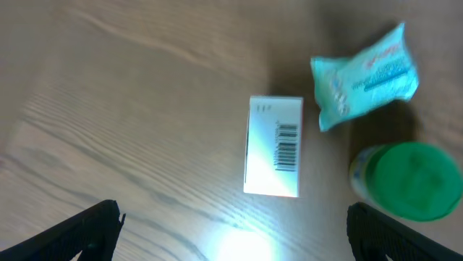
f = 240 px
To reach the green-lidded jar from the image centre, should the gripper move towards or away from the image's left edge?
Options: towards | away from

away from

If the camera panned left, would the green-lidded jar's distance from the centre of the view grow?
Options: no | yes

yes

